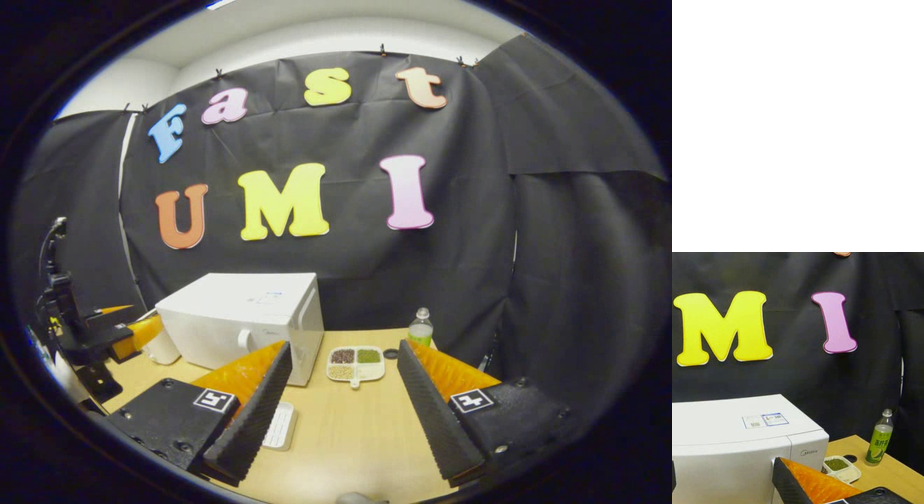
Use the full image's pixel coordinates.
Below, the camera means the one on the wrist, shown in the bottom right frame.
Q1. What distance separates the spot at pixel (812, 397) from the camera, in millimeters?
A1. Somewhere near 815 mm.

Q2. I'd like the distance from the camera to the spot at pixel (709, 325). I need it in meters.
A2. The depth is 0.607 m.

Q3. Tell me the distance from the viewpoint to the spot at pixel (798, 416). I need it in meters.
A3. Maybe 0.401 m.

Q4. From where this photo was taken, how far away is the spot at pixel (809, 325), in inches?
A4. Somewhere near 30.5 in.

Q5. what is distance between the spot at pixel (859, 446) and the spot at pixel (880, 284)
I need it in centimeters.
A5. Close to 81.6 cm.

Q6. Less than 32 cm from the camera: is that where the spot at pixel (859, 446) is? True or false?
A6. false

